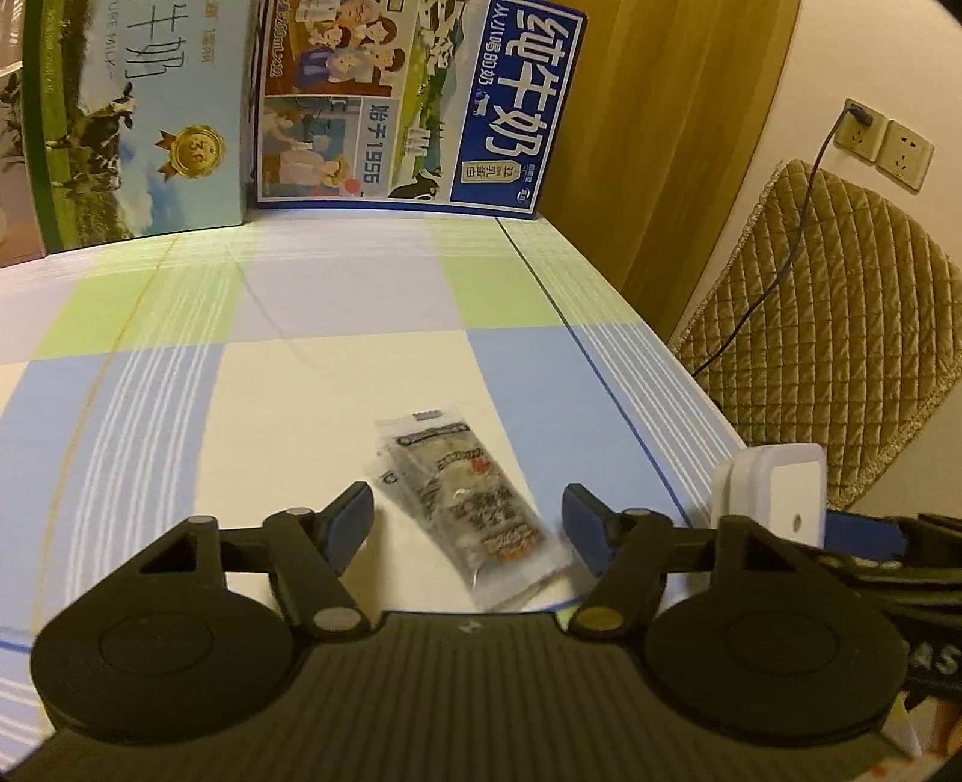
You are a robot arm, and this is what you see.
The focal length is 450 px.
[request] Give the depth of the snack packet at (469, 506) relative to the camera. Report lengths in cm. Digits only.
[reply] 16.1
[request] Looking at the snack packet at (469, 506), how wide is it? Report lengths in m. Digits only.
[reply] 0.037
